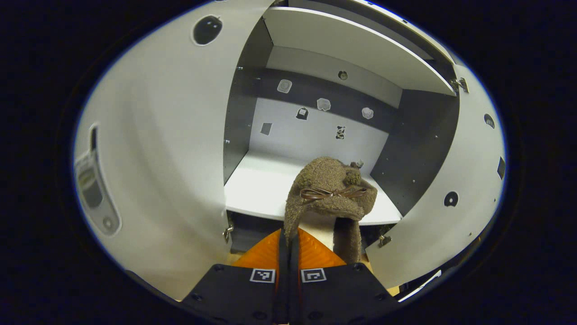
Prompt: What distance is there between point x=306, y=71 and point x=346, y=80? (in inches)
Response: Straight line: 5.9 inches.

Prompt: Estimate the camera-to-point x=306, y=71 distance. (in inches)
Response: It's 15.8 inches away.

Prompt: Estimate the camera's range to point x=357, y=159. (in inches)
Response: That's 24.4 inches.

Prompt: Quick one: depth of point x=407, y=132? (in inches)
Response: Depth: 16.9 inches.

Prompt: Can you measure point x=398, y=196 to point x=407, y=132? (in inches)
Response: I get 11.7 inches.

